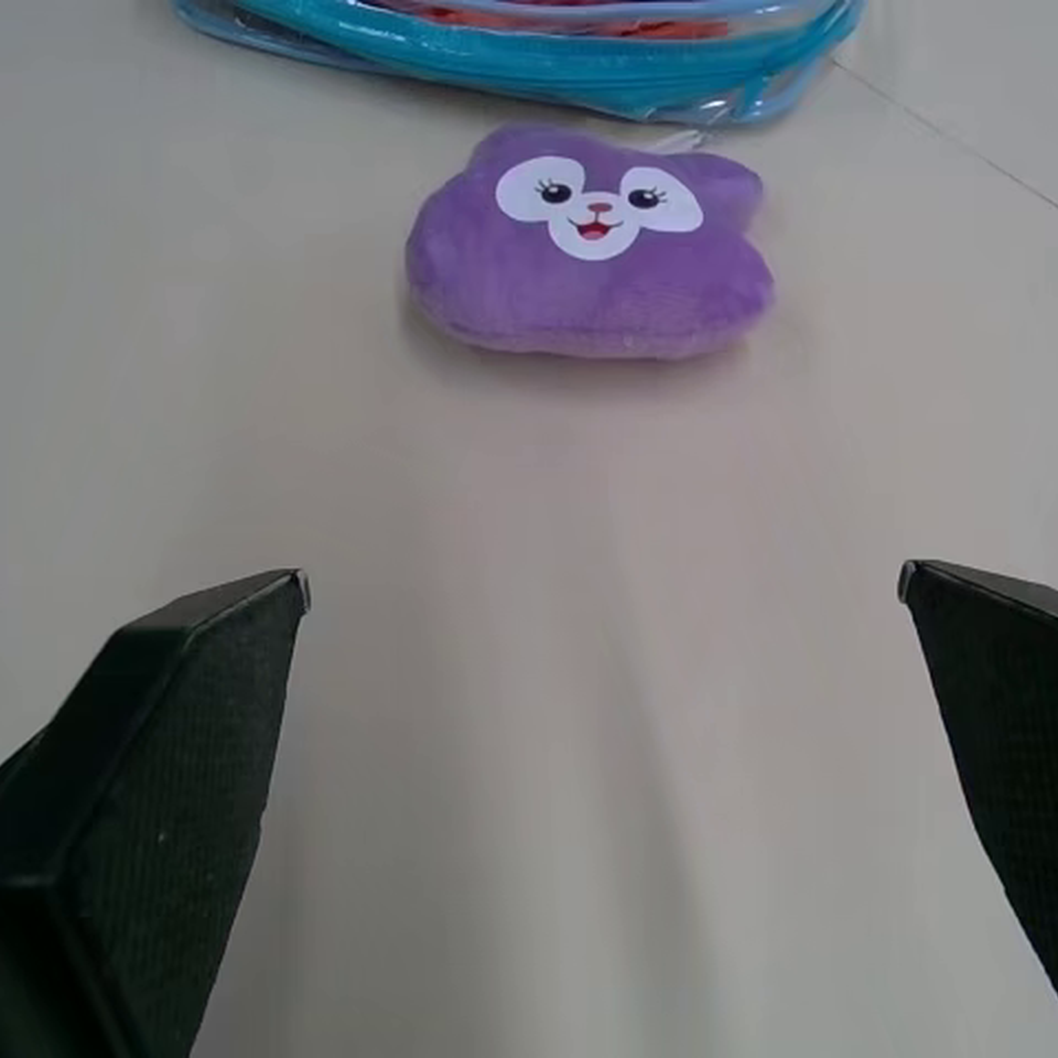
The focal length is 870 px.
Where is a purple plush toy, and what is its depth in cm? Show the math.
Pixel: (574, 243)
Edge pixels: (418, 221), (772, 280)
Size in the image = sqrt((772 - 418)^2 + (280 - 221)^2) = 359 px
True size ≈ 9.7 cm
Distance from the camera = focal length * true size / size in the image = 870 * 9.7 / 359 = 23.5 cm
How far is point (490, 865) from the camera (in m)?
0.18
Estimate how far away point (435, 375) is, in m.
0.26
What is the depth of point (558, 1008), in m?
0.17
